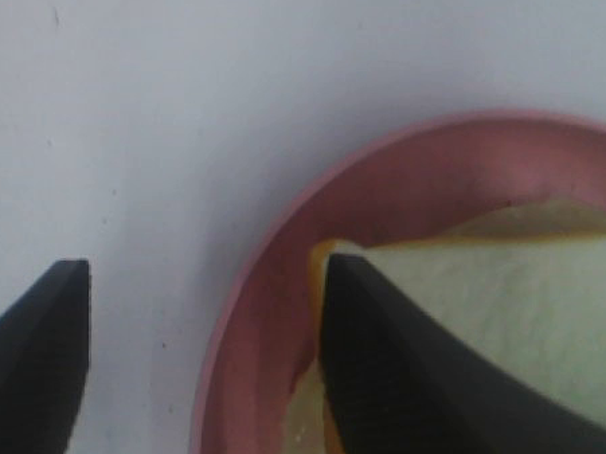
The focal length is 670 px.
In the left-right direction, the pink plate at pixel (x=440, y=173) is displaced from the claw by 3.0 in right.
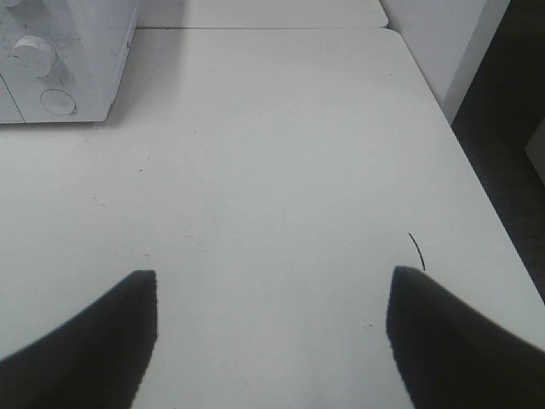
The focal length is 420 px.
In the left-right direction, the microwave at pixel (x=65, y=48) is displaced from the claw by 7.9 in left.
